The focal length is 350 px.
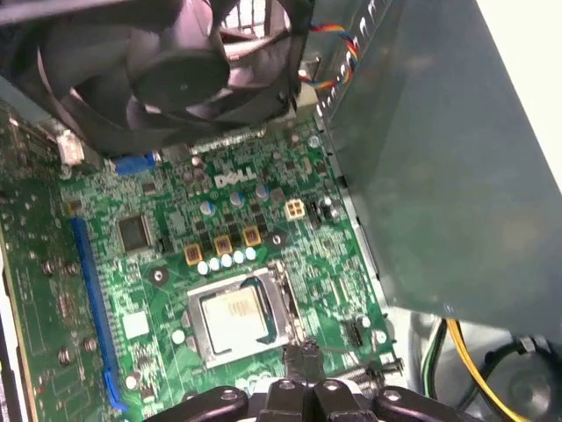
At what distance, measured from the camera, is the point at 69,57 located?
0.359 feet

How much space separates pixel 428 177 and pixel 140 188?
168mm

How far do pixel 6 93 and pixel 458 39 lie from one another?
185mm

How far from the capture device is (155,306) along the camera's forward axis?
0.681 feet

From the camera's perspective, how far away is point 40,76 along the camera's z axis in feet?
0.358

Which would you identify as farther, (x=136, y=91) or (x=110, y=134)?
(x=110, y=134)

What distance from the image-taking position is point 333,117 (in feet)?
0.747

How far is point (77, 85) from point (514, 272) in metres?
0.162

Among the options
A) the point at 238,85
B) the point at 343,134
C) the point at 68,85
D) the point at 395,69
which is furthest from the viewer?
the point at 343,134

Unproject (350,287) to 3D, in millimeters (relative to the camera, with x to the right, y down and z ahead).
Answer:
(44, 46, 221)

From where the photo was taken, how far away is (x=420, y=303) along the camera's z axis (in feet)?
0.601

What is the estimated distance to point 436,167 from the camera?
136 millimetres

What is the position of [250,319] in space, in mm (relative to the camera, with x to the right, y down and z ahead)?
(-18, 62, 205)

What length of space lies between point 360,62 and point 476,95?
3.06 inches

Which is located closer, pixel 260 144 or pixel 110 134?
pixel 110 134

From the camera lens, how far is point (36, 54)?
0.103 metres

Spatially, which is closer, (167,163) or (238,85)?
(238,85)

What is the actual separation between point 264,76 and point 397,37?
0.059m

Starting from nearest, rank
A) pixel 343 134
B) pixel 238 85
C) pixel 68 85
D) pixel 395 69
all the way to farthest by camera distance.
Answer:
1. pixel 68 85
2. pixel 395 69
3. pixel 238 85
4. pixel 343 134

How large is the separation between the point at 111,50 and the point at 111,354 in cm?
16.2

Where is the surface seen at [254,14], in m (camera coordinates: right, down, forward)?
(-0.012, -0.088, 0.151)

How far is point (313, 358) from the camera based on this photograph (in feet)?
0.459

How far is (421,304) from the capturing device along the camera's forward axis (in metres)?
0.182
